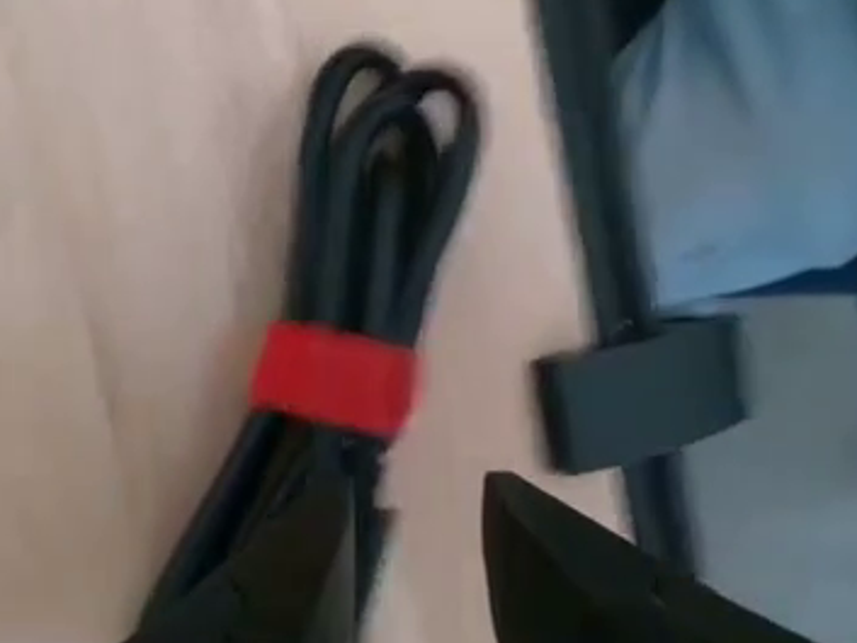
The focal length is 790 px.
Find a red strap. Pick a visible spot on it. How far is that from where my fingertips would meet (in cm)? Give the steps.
Where the fingertips would meet: pixel (424, 513), depth ~ 11.0 cm
Red strap: pixel (336, 377), depth ~ 12.4 cm
Ahead = object depth - fingertip depth = 12.4 - 11.0 = 1.4 cm
Right of the fingertips ~ -1.2 cm
Down from the fingertips ~ -1.9 cm
Total distance = sqrt(ahead**2 + right**2 + down**2) = sqrt(1.4**2 + (-1.2)**2 + (-1.9)**2) = 2.6 cm
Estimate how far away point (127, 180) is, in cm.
13.4
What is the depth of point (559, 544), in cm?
8.1
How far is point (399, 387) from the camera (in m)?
0.128
